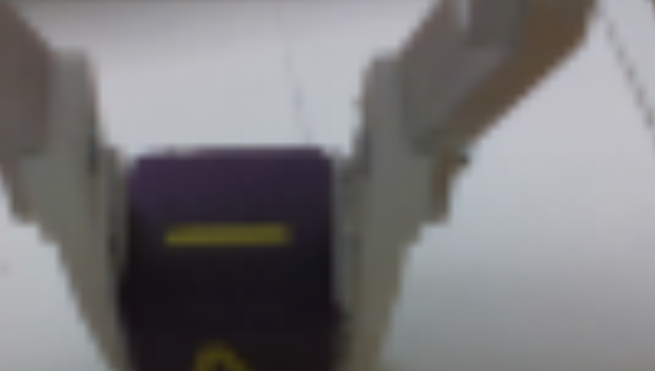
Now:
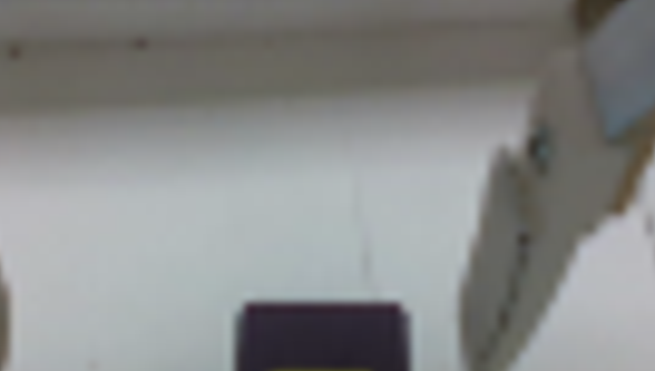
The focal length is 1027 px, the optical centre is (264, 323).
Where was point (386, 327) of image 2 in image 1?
[306, 173]
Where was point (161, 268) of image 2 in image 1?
hidden
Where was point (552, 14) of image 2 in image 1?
out of view
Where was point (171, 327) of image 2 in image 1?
hidden
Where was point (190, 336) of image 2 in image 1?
hidden
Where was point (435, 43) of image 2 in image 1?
out of view
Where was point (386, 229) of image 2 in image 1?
[330, 99]
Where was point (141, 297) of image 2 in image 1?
hidden
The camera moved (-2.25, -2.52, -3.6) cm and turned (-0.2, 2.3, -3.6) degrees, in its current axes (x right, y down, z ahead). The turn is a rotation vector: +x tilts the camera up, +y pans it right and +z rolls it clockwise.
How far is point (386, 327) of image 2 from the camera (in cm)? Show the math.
Same point in image 1: (306, 173)
Lens distortion: small
Corrected for the turn = (306, 173) rotated by (0.2, -2.3, 3.6) degrees = (274, 171)
Parallax in y = 171 − 327 = -156 px
Pixels from centre = 171 − 323 = -152 px
Depth = (focal length × move down − pixels from centre × move ahead) / parallax = (1027 × (-2.52) − (-152) × (-3.6)) / (-156) = (-2588.04 − 547.2) / (-156) = -3135.24 / (-156) = 20.1 cm
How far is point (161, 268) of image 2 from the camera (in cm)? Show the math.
Same point in image 1: hidden, so can't triangulate
Depth ≈ 25.5 cm
